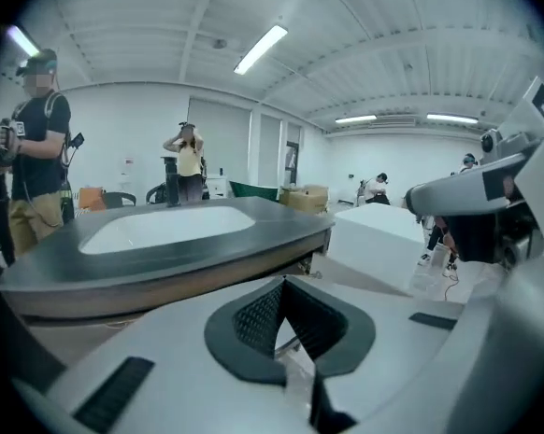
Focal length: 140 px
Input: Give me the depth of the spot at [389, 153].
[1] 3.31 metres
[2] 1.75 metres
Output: [1]
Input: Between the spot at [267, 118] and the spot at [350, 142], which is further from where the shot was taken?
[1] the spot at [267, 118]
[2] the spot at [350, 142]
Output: [2]
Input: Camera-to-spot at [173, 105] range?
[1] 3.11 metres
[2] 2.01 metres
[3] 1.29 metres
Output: [2]
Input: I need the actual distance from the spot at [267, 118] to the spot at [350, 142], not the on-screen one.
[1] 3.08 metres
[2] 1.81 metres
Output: [1]
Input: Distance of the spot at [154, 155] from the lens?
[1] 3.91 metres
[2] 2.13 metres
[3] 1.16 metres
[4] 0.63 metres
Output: [2]
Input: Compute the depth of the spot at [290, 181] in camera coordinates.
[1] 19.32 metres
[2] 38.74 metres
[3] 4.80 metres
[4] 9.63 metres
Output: [3]
